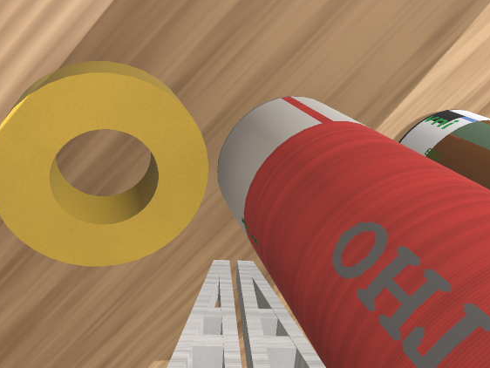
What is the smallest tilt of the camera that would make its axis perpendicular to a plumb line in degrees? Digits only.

56

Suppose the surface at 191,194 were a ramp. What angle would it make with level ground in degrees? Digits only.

0

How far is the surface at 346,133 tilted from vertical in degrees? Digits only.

0

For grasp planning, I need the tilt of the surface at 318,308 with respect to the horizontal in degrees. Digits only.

90

